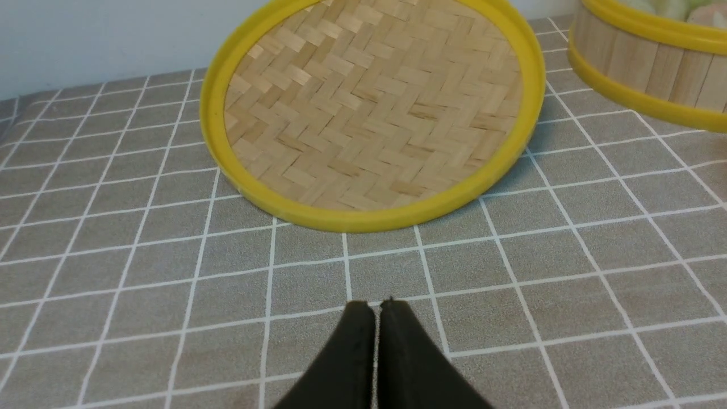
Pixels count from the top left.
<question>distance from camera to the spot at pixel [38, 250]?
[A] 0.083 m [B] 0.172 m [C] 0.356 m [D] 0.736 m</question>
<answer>C</answer>
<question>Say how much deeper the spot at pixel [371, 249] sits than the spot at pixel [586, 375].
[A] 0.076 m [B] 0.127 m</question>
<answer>A</answer>
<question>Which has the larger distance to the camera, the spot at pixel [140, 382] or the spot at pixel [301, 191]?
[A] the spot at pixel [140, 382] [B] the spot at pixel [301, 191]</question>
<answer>B</answer>
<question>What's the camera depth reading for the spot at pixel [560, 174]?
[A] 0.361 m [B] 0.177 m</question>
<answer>A</answer>
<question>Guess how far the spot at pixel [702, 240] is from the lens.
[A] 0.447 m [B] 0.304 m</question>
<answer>B</answer>
